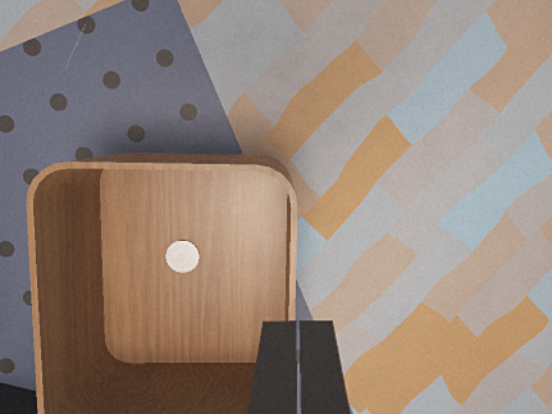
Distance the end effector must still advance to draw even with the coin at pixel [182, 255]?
7.3 inches
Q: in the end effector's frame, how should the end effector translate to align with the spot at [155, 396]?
3.7 inches to the left, 4.8 inches down
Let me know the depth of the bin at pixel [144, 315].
11.7 inches
